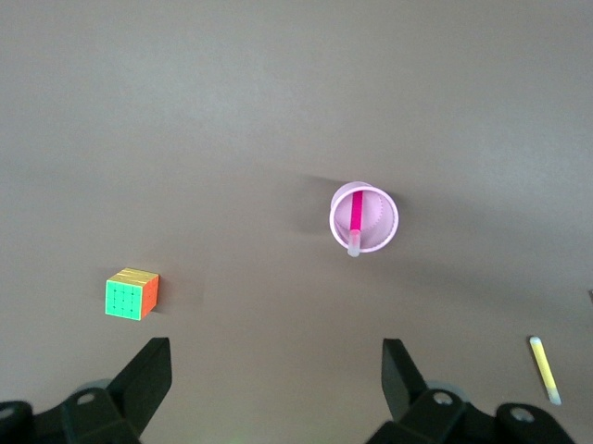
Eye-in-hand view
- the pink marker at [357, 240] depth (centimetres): 48.4
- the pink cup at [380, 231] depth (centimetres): 52.2
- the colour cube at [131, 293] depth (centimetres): 56.7
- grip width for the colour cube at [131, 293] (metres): 0.080
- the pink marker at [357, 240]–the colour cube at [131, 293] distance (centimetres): 36.5
